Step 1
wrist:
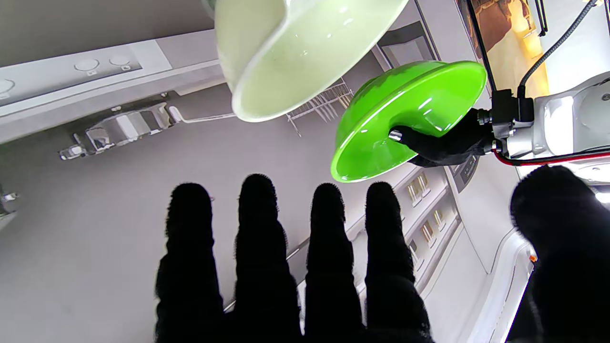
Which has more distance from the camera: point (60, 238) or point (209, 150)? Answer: point (209, 150)
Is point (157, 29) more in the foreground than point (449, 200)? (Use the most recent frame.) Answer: yes
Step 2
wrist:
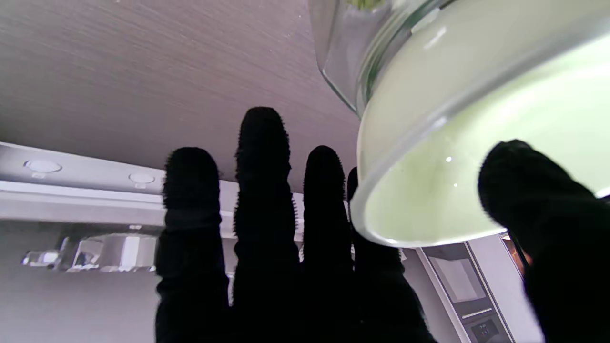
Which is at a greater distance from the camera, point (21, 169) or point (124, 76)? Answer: point (21, 169)
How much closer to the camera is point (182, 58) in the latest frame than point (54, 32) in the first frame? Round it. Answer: 8 cm
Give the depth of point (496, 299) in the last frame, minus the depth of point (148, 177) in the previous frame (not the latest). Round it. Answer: 45 cm
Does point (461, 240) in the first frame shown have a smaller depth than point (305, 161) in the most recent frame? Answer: no
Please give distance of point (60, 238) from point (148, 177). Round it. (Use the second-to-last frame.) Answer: about 13 cm
